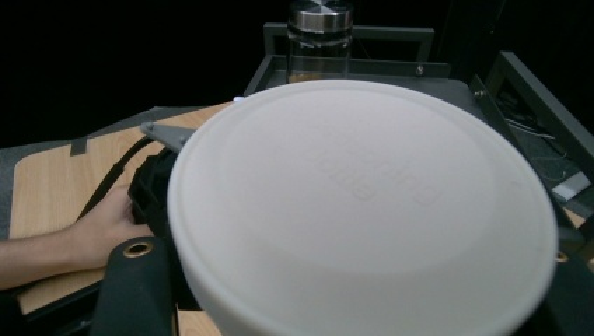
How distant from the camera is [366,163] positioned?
82mm

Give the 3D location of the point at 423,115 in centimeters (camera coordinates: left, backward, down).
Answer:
(-4.0, -9.6, -1.7)

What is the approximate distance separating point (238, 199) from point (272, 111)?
1.34 inches

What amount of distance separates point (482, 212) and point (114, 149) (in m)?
0.513

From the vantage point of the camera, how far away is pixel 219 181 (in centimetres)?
7.6

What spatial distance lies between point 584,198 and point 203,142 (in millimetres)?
1999

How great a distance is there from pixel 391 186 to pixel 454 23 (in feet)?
7.144

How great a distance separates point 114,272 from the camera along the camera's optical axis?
0.067m

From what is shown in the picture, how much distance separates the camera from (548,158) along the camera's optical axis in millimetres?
1713

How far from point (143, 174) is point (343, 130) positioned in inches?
9.05

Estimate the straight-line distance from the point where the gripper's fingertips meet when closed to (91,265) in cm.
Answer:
29.5

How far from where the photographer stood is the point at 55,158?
17.43 inches

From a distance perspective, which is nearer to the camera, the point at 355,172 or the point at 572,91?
the point at 355,172

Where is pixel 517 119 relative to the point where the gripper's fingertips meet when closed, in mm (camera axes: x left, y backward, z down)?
(-1422, -1832, -326)

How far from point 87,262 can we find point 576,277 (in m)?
0.357

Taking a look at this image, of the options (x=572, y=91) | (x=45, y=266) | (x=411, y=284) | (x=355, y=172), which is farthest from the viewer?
(x=572, y=91)

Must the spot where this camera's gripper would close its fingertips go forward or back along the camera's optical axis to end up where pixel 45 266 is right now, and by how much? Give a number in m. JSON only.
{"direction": "forward", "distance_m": 0.176}

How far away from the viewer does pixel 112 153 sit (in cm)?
45.9

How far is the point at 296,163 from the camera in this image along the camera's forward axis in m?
0.081

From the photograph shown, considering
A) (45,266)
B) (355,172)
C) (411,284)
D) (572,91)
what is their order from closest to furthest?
(411,284) < (355,172) < (45,266) < (572,91)

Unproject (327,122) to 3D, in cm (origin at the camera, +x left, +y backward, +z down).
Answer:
(-1.0, -9.3, -1.4)

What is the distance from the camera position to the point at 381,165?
0.082m

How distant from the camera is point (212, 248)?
0.210 ft

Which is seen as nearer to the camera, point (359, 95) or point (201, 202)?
point (201, 202)

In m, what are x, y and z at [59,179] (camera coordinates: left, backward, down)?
(0.322, -0.411, 0.015)

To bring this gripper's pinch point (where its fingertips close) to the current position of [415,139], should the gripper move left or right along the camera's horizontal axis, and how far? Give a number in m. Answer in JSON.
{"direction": "right", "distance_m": 0.026}

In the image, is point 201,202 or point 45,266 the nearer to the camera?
point 201,202
